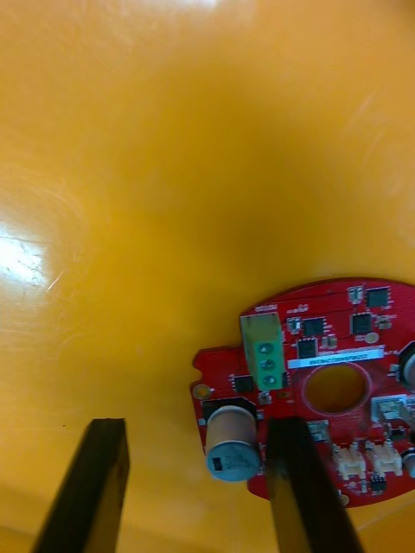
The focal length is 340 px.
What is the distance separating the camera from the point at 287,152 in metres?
0.080

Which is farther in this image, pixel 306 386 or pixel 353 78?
pixel 306 386

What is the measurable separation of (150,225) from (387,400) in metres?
0.089

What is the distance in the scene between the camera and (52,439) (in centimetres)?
13.3

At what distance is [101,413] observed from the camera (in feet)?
0.411

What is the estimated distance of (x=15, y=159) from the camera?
82 millimetres

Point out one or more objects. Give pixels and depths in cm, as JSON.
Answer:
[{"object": "grey capacitor", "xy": [232, 441], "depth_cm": 9.4}, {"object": "green terminal block", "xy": [264, 353], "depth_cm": 8.6}, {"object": "red circuit board", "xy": [341, 346], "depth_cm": 10.0}]

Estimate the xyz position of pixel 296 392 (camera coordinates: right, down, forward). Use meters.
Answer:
(0.031, 0.039, 0.107)

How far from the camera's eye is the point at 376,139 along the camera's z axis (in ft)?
0.255

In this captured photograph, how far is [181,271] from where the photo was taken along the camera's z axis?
96mm

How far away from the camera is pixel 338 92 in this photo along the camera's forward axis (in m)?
0.073

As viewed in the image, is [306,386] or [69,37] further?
[306,386]

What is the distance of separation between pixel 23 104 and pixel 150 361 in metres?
0.080

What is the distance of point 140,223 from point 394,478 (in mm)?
120

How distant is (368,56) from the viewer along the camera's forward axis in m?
0.070

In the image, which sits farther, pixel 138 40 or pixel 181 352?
pixel 181 352

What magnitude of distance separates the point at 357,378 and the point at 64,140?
10.7 cm

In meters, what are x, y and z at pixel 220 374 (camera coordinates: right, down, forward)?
(0.007, 0.033, 0.106)
